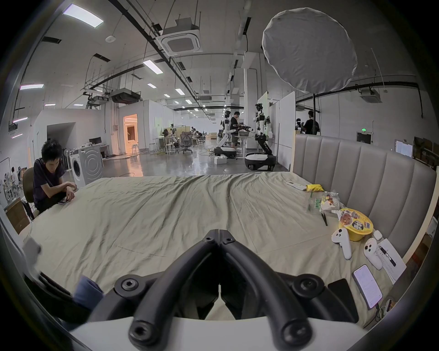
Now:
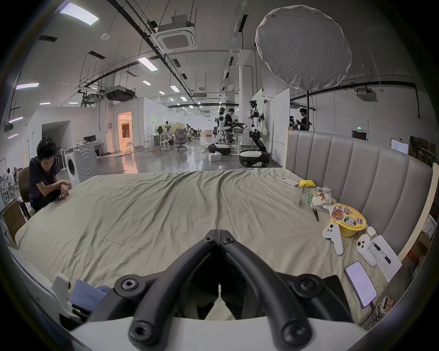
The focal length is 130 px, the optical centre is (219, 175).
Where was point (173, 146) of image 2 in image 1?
[179, 148]
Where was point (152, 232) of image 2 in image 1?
[163, 238]
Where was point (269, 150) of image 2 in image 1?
[275, 153]
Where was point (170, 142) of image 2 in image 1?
[175, 145]
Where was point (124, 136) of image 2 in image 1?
[129, 138]
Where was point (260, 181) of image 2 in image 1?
[268, 185]
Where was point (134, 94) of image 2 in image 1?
[139, 96]
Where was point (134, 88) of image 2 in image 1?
[139, 90]
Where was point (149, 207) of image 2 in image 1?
[158, 212]
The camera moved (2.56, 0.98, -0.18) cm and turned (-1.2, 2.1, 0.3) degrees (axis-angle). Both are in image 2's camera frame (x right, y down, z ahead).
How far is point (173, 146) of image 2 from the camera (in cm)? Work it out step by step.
In image 1: (179, 148)
Lens distortion: small
Corrected for the turn = (179, 148) rotated by (1.2, -2.1, -0.3) degrees = (173, 145)
Parallax in y = 145 − 146 = -1 px, too small to triangulate
Estimated depth ≈ 594.7 cm
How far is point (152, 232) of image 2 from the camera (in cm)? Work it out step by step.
In image 1: (163, 238)
Lens distortion: too large to triangulate
Estimated depth ≈ 38.4 cm
